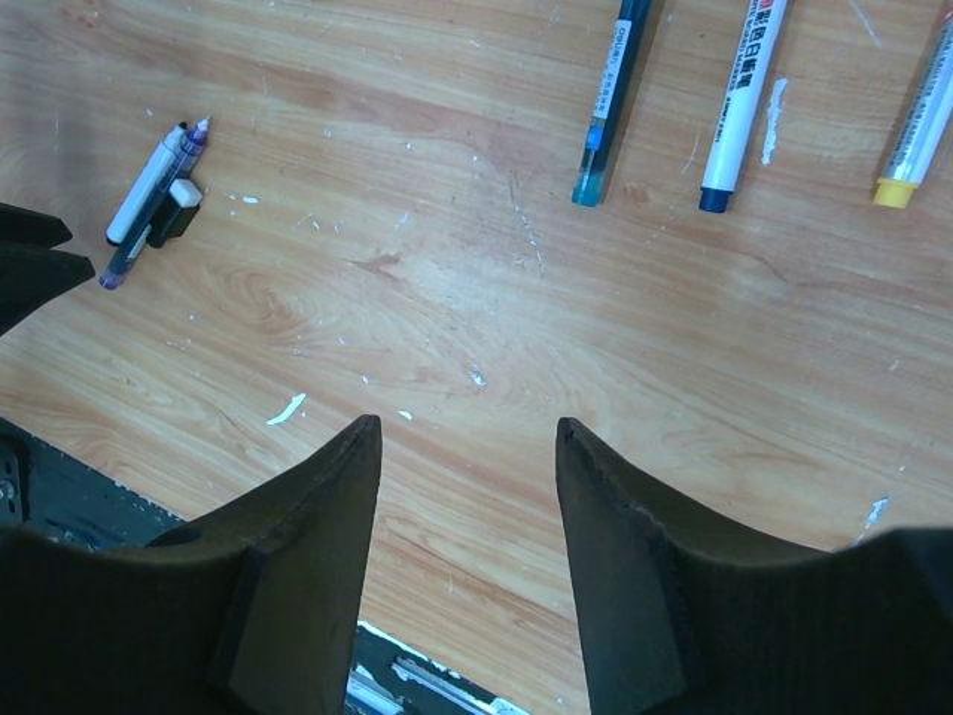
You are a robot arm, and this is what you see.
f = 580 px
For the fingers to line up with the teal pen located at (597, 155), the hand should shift 0.050 meters to the right.
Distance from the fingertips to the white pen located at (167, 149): 0.220 meters.
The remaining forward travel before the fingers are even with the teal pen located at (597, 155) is 0.101 meters.
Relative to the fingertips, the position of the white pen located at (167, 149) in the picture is higher.
